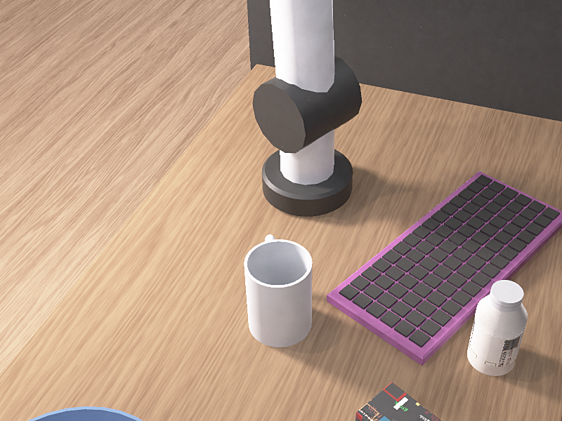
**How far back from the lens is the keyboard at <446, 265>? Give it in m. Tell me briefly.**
About 0.874 m from the camera.

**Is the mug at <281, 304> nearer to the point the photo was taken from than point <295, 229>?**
Yes

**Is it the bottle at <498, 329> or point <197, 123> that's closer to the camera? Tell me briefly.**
That would be the bottle at <498, 329>.

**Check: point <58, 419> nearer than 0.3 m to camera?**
No

